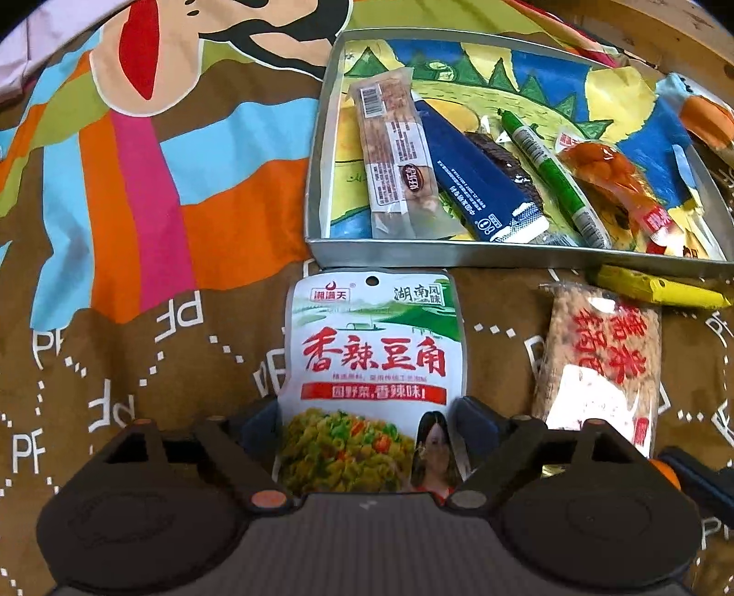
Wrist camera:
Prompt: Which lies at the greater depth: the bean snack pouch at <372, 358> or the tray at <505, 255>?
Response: tray

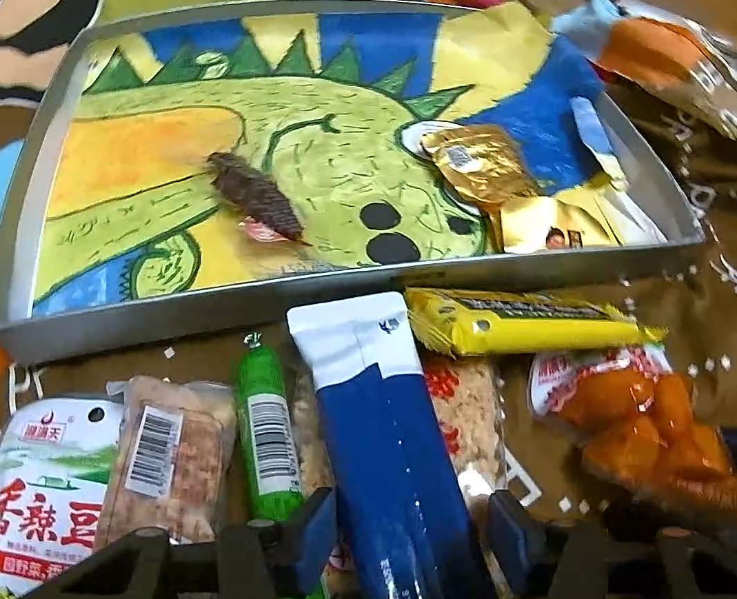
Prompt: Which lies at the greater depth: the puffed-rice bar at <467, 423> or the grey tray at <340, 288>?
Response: grey tray

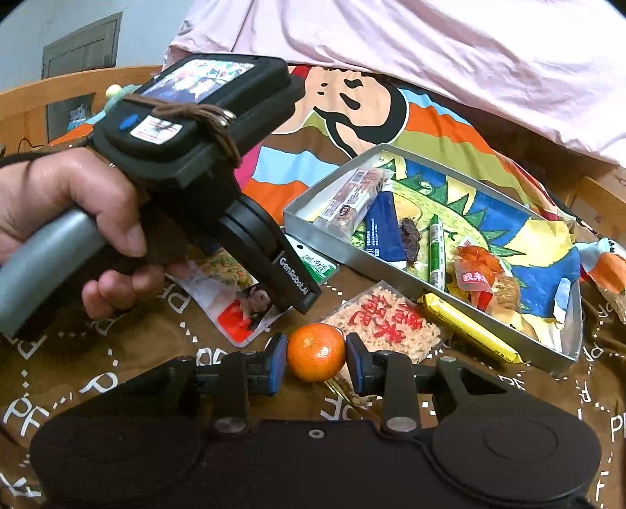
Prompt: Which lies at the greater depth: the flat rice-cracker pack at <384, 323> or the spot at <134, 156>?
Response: flat rice-cracker pack at <384, 323>

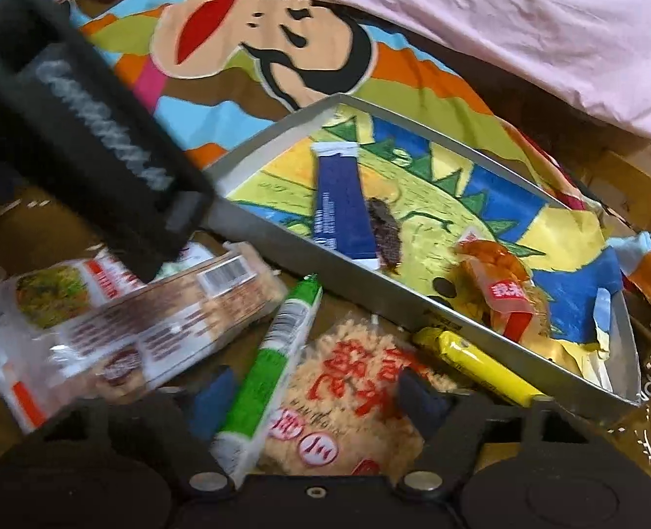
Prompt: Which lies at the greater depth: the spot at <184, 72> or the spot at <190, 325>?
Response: spot at <184, 72>

